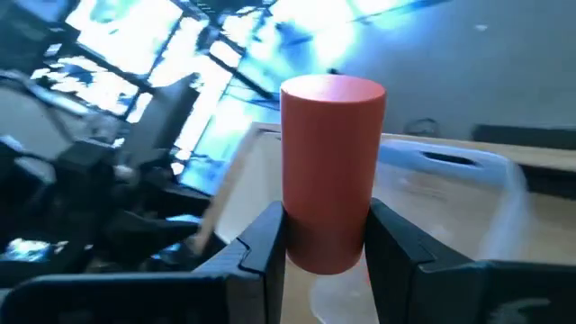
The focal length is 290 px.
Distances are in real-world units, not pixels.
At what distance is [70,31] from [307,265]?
3.737 meters

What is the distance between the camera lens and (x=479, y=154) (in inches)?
9.64

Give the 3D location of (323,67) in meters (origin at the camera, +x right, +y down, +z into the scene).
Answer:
(0.248, -0.792, 2.425)

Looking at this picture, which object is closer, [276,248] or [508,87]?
[276,248]

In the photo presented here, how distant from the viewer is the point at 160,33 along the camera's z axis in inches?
126.26

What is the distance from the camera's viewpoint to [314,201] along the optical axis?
0.279 ft

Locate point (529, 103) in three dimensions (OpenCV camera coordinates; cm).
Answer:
(94.2, -24.2, 115.7)

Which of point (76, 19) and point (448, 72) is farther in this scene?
point (76, 19)

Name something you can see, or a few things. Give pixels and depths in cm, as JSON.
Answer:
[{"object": "red cylinder", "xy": [332, 171], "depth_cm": 8.0}]

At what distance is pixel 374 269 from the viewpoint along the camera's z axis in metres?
0.087

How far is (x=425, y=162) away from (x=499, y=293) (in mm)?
317

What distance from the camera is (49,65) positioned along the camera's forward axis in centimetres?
277.3

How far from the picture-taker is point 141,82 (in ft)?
10.303

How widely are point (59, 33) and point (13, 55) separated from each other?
426mm

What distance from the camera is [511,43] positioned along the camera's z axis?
131.9 cm

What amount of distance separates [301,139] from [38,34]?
3.778 metres

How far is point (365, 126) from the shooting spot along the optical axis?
0.247 ft

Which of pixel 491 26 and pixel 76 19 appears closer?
pixel 491 26
